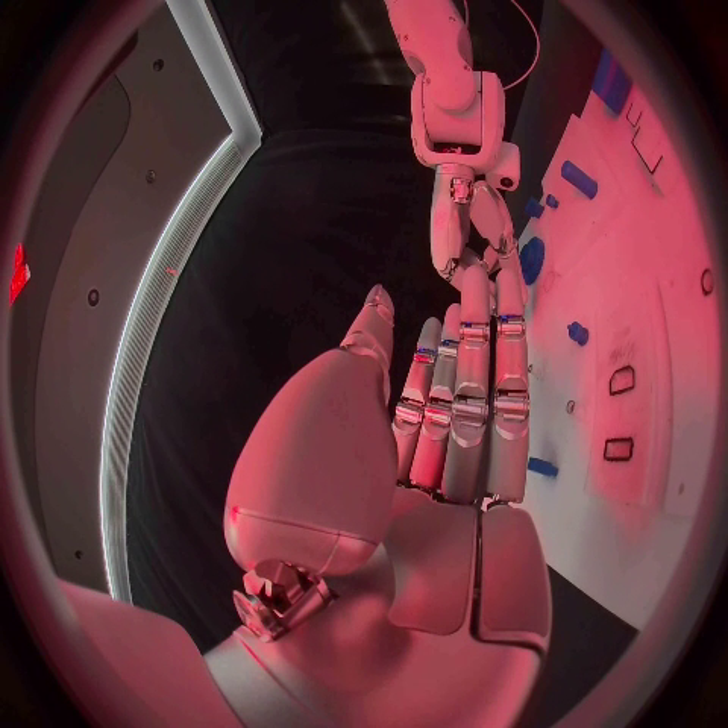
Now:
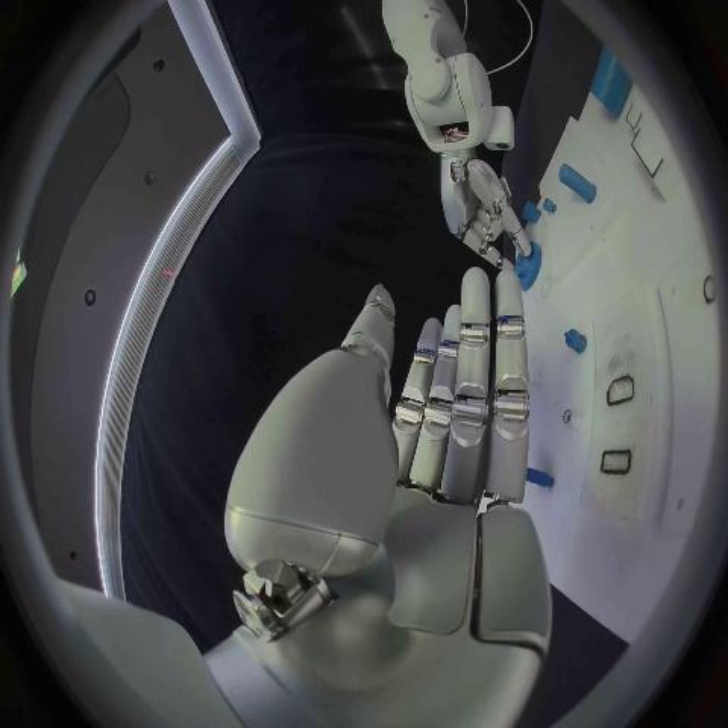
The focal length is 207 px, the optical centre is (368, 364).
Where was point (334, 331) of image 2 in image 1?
[337, 326]
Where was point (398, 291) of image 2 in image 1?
[401, 287]
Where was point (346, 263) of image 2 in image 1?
[349, 259]
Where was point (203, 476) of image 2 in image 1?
[207, 473]
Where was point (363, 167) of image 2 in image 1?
[365, 163]
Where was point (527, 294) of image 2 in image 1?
[530, 289]
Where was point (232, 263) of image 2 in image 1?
[235, 260]
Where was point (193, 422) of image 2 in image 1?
[196, 419]
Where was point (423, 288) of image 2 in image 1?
[426, 284]
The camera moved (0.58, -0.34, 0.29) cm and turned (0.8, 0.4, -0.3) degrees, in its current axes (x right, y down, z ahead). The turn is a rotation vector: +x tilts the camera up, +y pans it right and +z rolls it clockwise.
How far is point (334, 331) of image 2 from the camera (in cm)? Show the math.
In image 1: (337, 326)
Lens distortion: too large to triangulate
Estimated depth: about 66.1 cm
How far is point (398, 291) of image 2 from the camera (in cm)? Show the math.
In image 1: (401, 287)
Lens distortion: too large to triangulate
Estimated depth: about 66.5 cm
